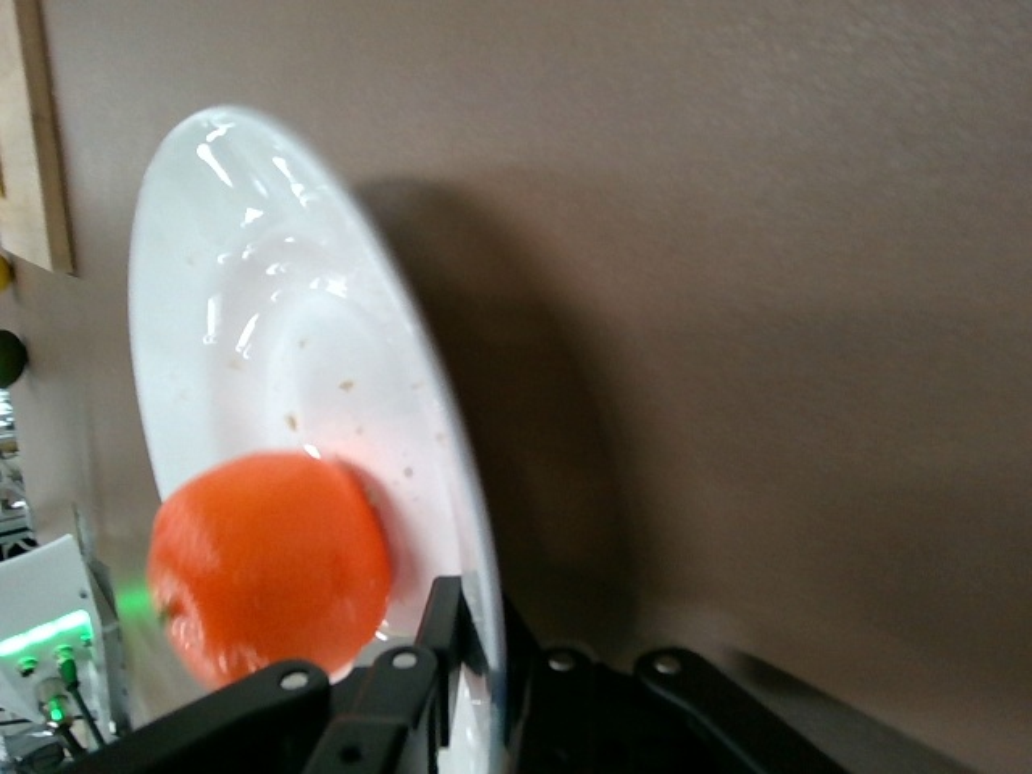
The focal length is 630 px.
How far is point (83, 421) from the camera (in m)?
0.637
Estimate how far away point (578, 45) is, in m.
0.133
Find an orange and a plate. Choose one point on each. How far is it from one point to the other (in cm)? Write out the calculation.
Orange: pixel (266, 563), depth ~ 17.6 cm
Plate: pixel (278, 331), depth ~ 22.6 cm
Difference across the image ~ 7.2 cm
Depth difference = 22.6 - 17.6 = 5.0 cm
Straight-line distance = sqrt(difference across the image**2 + depth difference**2) = sqrt(7.2**2 + 5.0**2) = 8.8 cm
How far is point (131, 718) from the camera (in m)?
0.679
